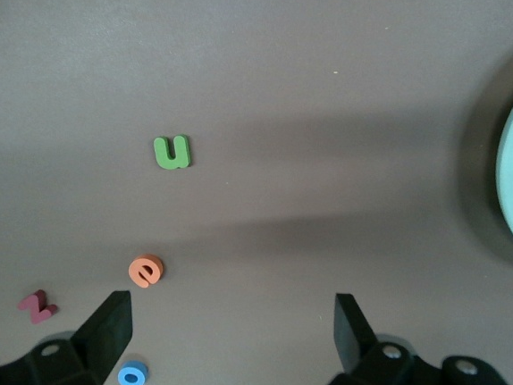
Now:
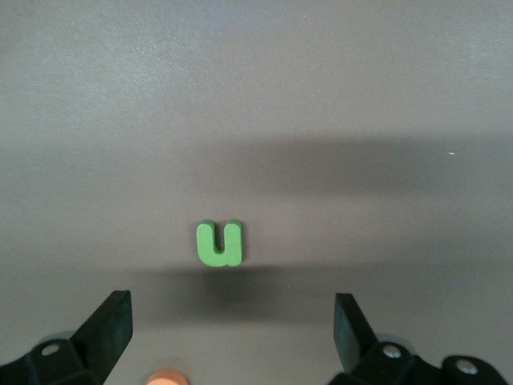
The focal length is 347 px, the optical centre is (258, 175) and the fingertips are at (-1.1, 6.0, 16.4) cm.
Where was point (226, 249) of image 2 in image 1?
[176, 155]
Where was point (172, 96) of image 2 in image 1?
[126, 43]
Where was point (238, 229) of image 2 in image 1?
[184, 139]
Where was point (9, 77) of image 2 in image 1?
[4, 37]
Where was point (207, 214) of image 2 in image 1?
[161, 132]
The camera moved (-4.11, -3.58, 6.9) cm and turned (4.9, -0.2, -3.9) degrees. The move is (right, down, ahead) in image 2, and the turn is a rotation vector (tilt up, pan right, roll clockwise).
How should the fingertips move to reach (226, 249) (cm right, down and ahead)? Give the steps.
Match in image 1: (176, 155)
Lens distortion: small
With the camera's turn undone = (176, 155) rotated by (-4.9, 0.2, 3.9) degrees = (178, 179)
Parallax in y = 179 - 249 = -70 px
Pixels from centre = 179 - 175 = 4 px
Depth = (focal length · move down - pixels from centre · move ahead) / parallax = (347 · (-3.58) - 4 · 6.9) / (-70) = (-1242.26 - 27.6) / (-70) = -1269.86 / (-70) = 18.1 cm
Right of the camera = (x - centre x) · depth / focal length = (226 - 258) · 18.1 / 347 = -1.7 cm
Down from the camera = (y - centre y) · depth / focal length = (249 - 175) · 18.1 / 347 = 3.9 cm
Offset = (right, down, depth) - fingertips = (-1.7, 3.9, 18.1) - (-1.1, 6.0, 16.4) = (-0.6, -2.1, 1.7) cm
Would the fingertips close on that exact spot? no
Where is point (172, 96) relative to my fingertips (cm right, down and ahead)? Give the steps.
Match in image 1: (126, 43)
Lens distortion: small
With the camera's turn undone = (126, 43) rotated by (-4.9, 0.2, 3.9) degrees = (139, 68)
Parallax in x = 139 - 172 = -33 px
Pixels from centre = 139 - 258 = -119 px
Depth = (focal length · move right - pixels from centre · move ahead) / parallax = (347 · (-4.11) - (-119) · 6.9) / (-33) = (-1426.17 - (-821.1)) / (-33) = -605.07 / (-33) = 18.3 cm
Right of the camera = (x - centre x) · depth / focal length = (172 - 258) · 18.3 / 347 = -4.5 cm
Down from the camera = (y - centre y) · depth / focal length = (96 - 175) · 18.3 / 347 = -4.2 cm
Offset = (right, down, depth) - fingertips = (-4.5, -4.2, 18.3) - (-1.1, 6.0, 16.4) = (-3.4, -10.2, 1.9) cm
Would the fingertips close on that exact spot? no
